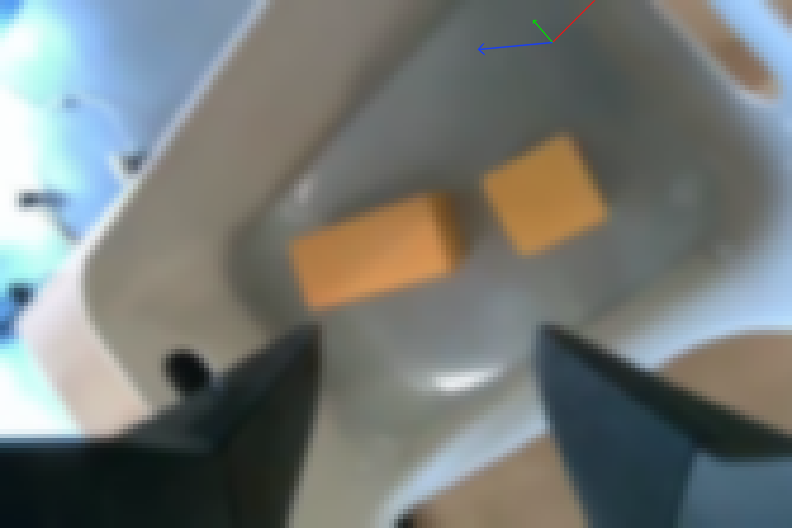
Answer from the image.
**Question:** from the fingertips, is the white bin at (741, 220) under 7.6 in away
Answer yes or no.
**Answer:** Yes

